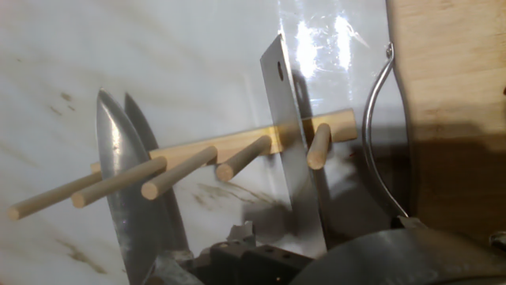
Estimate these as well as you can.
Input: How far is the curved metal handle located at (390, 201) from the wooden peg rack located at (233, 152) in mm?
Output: 119mm
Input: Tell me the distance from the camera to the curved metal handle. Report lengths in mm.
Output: 260mm
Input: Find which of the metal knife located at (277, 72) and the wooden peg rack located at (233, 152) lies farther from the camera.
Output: the wooden peg rack
